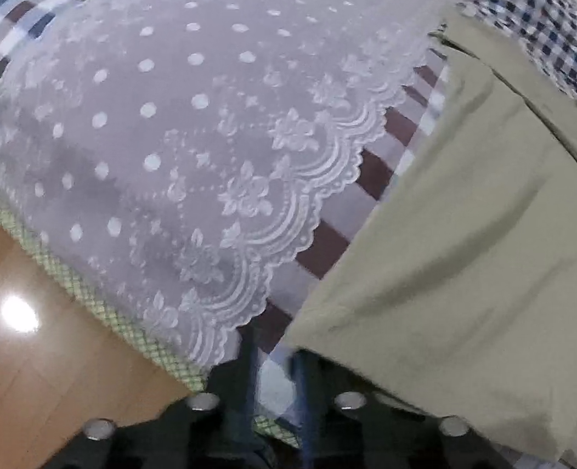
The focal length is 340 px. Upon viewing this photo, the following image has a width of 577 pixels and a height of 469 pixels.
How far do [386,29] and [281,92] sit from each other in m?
0.157

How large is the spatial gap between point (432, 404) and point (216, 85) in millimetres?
199

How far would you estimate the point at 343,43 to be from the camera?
0.215m

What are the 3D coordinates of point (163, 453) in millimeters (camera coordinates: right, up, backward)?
(-26, -46, -57)

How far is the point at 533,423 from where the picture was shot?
134mm

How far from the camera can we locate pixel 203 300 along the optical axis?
0.162 m

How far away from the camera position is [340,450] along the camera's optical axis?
6.6 cm

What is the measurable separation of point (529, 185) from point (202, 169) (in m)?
0.227

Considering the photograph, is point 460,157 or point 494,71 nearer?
point 460,157

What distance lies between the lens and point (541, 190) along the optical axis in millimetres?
208

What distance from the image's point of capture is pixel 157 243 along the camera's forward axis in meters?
0.160

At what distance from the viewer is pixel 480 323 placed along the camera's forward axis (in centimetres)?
15.6

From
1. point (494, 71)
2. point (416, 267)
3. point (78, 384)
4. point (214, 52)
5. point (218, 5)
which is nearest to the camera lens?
point (416, 267)

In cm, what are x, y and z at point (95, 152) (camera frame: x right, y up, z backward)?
(-10.4, 4.6, -15.9)

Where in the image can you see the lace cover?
(177, 132)

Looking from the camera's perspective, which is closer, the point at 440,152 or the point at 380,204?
the point at 380,204

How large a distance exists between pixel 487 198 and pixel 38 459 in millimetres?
761

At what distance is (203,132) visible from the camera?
0.540 feet
